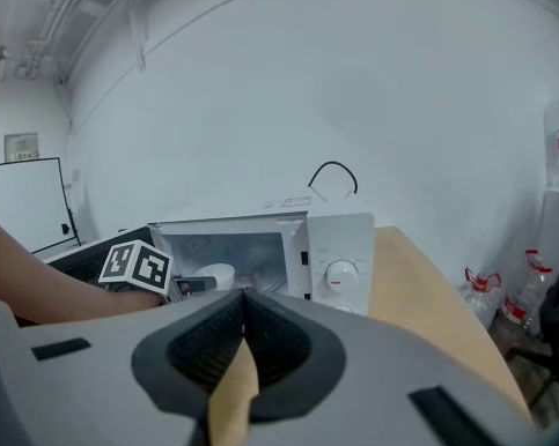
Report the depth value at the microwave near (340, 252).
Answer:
213 mm.
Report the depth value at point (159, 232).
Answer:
320 mm.
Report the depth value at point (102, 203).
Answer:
1189 mm.
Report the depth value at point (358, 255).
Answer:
210 mm.
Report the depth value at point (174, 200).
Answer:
953 mm.
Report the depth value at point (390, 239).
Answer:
636 mm.
